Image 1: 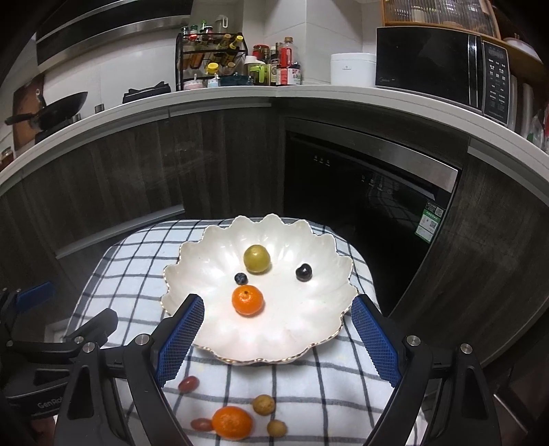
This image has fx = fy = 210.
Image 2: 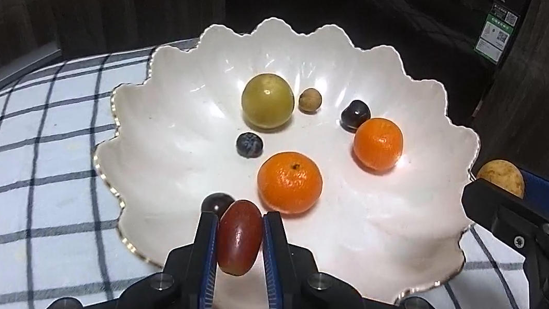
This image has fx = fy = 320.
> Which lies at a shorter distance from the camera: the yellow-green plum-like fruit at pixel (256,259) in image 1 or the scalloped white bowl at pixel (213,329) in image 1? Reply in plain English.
From the camera's viewpoint, the closer of the yellow-green plum-like fruit at pixel (256,259) in image 1 and the scalloped white bowl at pixel (213,329) in image 1 is the scalloped white bowl.
